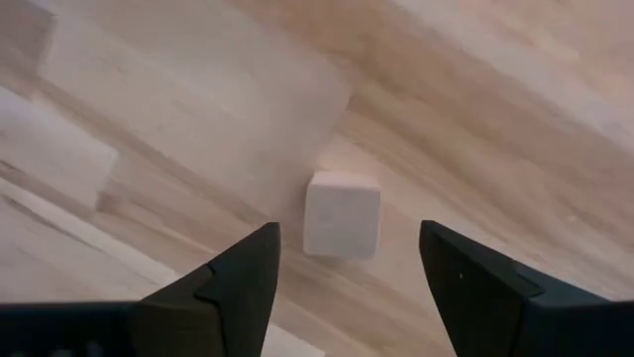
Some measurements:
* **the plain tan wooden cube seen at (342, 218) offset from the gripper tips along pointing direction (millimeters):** 17
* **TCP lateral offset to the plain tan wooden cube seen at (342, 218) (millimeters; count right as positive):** -3
